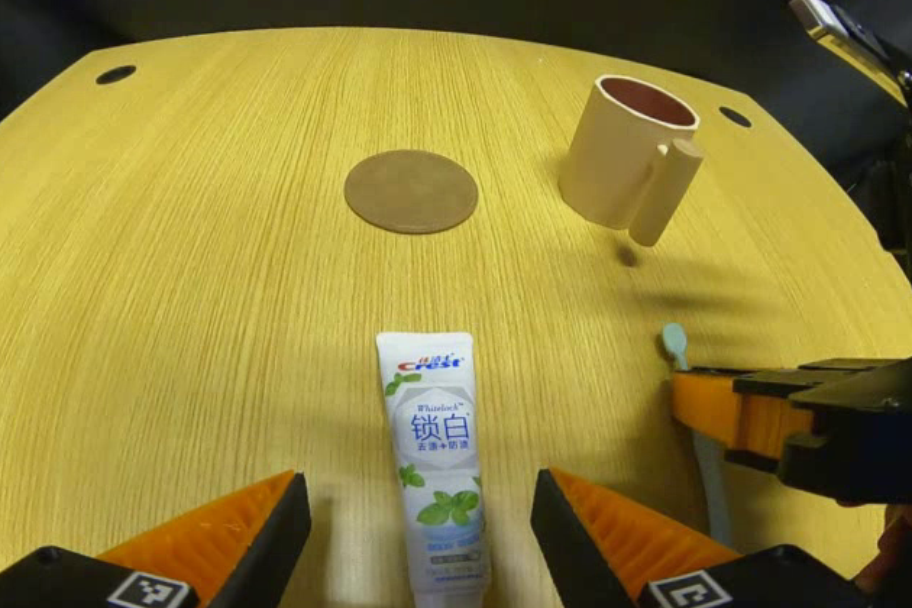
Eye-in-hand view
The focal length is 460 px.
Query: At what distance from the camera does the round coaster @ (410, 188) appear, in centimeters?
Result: ~30.5 cm
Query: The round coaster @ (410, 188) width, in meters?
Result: ~0.091 m
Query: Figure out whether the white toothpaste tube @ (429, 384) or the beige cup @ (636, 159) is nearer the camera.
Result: the white toothpaste tube
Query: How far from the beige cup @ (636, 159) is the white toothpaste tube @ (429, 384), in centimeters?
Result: ~19.9 cm
